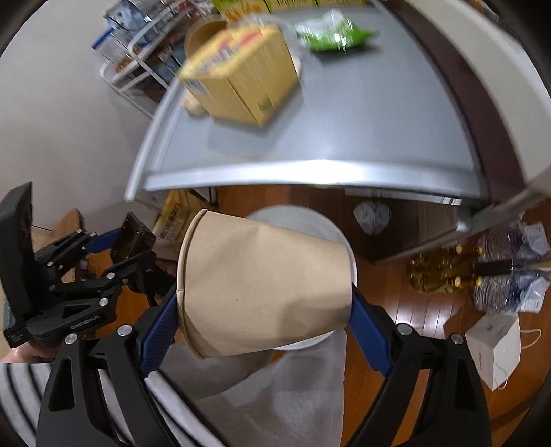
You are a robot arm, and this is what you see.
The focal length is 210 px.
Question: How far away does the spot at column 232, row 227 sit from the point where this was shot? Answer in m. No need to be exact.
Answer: approximately 0.11 m

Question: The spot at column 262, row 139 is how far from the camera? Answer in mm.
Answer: approximately 188 mm

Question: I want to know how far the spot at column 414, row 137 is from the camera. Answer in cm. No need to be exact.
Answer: approximately 14 cm

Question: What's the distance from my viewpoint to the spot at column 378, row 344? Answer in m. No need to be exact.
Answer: approximately 0.07 m

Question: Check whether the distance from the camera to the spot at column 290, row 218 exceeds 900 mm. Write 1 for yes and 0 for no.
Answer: 0

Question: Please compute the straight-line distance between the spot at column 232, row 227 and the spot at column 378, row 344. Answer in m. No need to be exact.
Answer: approximately 0.09 m

